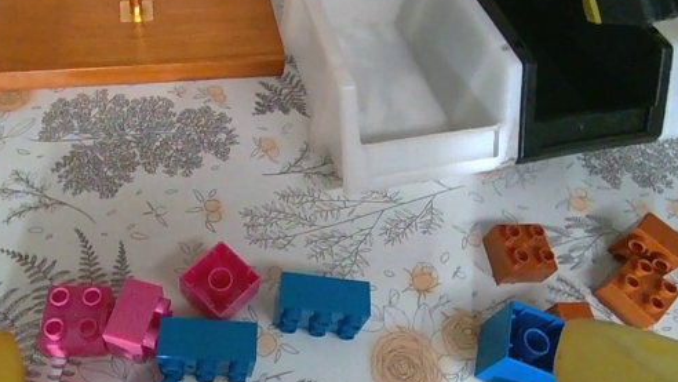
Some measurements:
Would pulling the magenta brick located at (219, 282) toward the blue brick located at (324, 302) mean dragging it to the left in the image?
no

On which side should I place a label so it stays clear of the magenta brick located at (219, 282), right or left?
right

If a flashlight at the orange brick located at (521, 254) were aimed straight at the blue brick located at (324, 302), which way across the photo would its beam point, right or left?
left

